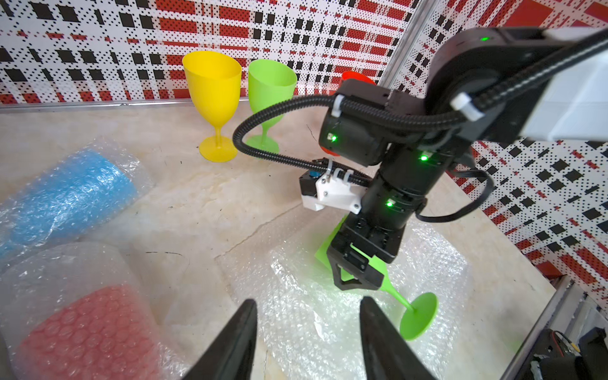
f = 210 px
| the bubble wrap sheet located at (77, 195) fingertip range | 12.7 inches |
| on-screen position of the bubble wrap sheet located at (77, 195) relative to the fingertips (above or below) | above |
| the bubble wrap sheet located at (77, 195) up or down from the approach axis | down |
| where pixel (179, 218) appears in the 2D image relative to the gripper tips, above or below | above |
